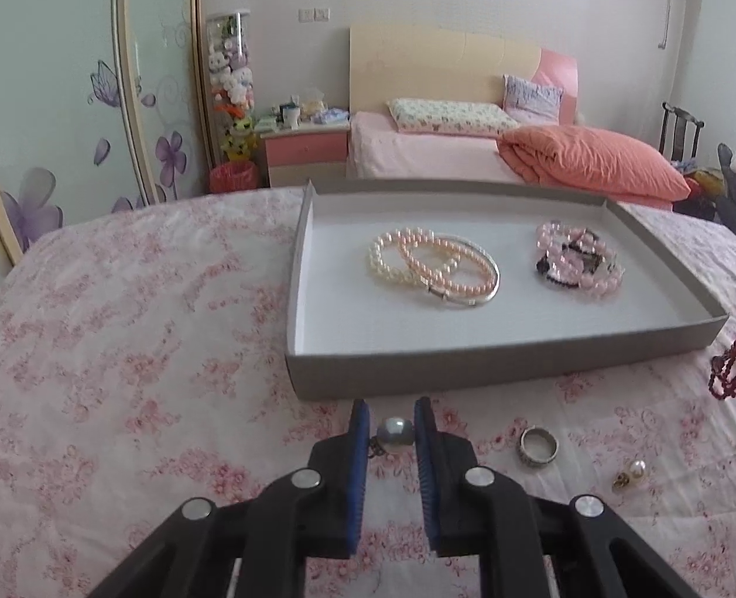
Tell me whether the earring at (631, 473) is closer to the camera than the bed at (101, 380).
yes
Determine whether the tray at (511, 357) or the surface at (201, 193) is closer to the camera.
tray at (511, 357)
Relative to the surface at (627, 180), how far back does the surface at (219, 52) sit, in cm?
49
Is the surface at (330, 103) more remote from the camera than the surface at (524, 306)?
yes
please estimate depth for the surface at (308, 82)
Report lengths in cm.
184
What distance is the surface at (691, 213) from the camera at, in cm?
157
